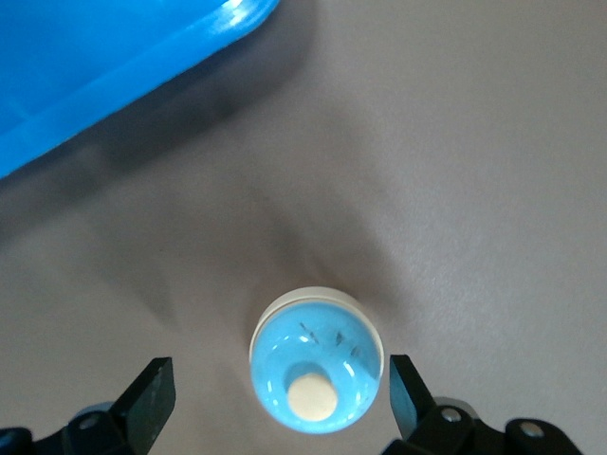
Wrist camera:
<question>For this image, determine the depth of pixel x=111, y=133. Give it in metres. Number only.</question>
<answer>0.174</answer>
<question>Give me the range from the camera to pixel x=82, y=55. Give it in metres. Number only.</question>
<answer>0.168</answer>
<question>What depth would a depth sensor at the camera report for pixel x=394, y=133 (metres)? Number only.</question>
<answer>0.166</answer>
